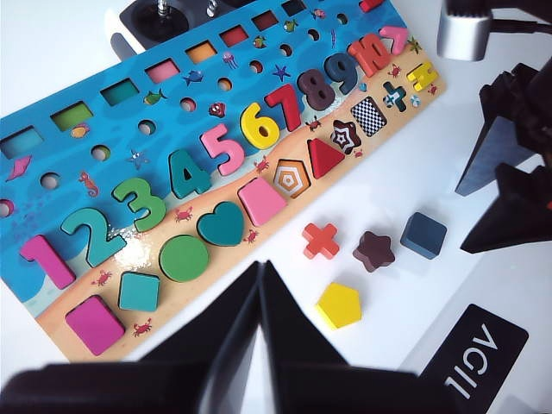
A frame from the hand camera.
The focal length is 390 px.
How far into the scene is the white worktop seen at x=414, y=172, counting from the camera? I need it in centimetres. 38.5
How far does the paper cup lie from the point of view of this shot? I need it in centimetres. No paper cup in view.
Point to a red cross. x=321, y=241
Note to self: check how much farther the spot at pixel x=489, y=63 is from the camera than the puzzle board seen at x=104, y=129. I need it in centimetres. 19.0
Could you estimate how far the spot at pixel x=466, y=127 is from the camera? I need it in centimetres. 42.7
